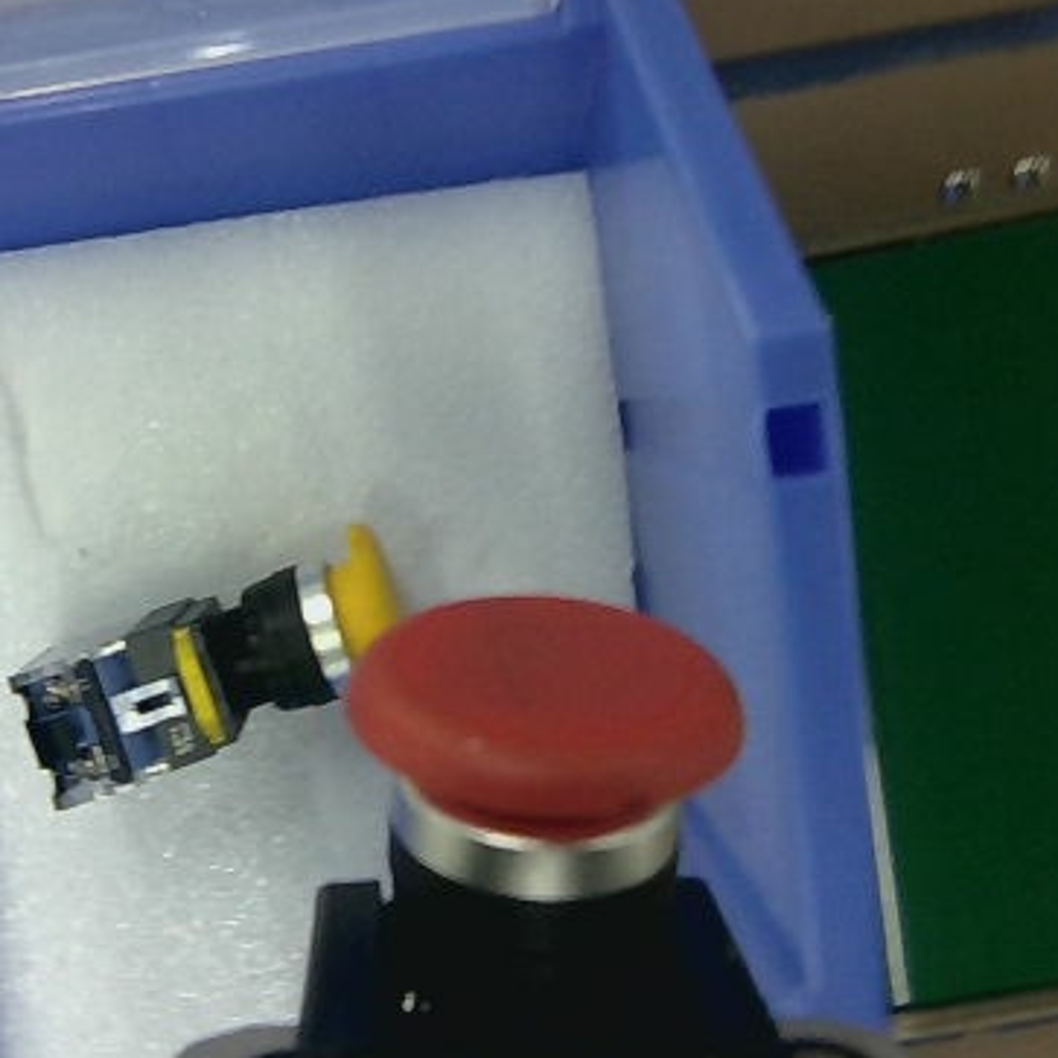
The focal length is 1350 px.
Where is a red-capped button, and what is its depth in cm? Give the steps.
Position in the image: (543, 718)
Edge pixels: (351, 684), (737, 749)
Span in the image = √((737 - 351)² + (749 - 684)²) = 391 px
Actual span ≈ 3.9 cm
Distance = focal length · actual span / span in the image = 1350 · 3.9 / 391 = 13.5 cm
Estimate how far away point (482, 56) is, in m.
0.26
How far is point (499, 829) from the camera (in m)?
0.13
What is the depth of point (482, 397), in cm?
29.8
